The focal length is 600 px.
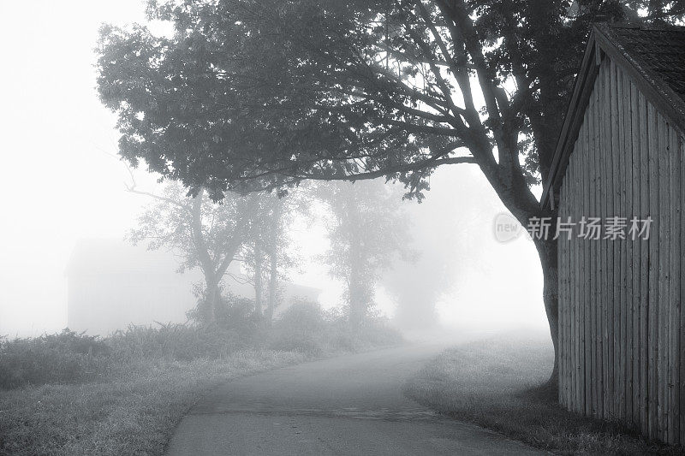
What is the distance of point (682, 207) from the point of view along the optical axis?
7.75 metres

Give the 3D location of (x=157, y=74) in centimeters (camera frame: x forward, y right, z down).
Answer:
(1423, -441, -365)

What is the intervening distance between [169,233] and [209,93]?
20.0 m

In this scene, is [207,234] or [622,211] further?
[207,234]

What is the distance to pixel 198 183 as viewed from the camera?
1505 cm

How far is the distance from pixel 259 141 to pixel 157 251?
141ft

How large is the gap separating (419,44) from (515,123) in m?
3.35

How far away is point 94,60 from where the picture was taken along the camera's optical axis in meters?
18.0

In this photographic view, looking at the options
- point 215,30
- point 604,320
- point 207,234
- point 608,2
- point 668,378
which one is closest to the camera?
point 668,378

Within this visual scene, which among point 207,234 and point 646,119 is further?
point 207,234

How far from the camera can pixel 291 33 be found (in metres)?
13.2

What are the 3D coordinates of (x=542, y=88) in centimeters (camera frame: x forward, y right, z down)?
(1259, 421, -294)

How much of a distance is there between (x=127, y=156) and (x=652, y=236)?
12.3 m

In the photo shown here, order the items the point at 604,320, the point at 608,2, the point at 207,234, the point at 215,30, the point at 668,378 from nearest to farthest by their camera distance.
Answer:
1. the point at 668,378
2. the point at 604,320
3. the point at 608,2
4. the point at 215,30
5. the point at 207,234

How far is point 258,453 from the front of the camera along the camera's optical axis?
8250 millimetres

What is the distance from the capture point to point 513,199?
562 inches

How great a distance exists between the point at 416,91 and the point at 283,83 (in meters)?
3.33

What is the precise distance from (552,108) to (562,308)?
4249mm

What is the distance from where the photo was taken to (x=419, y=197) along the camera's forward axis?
19.0m

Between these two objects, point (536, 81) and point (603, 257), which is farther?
point (536, 81)

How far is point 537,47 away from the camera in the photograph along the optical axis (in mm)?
12336

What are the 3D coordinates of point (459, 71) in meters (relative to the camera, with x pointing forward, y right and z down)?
(14.48, 2.83, -3.79)

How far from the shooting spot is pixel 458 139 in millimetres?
16250
